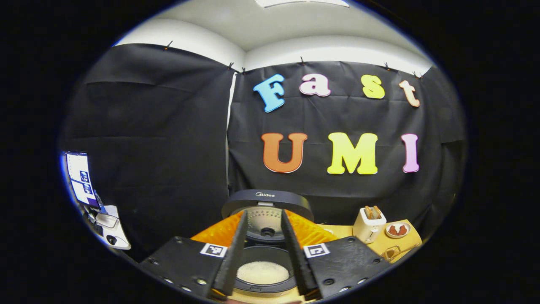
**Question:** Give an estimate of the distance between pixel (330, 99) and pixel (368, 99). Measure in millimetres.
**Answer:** 290 millimeters

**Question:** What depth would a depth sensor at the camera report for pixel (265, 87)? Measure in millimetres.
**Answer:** 966 millimeters

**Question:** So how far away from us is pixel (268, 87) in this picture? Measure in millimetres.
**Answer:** 960 millimeters

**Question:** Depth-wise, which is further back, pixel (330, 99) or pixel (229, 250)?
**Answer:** pixel (330, 99)

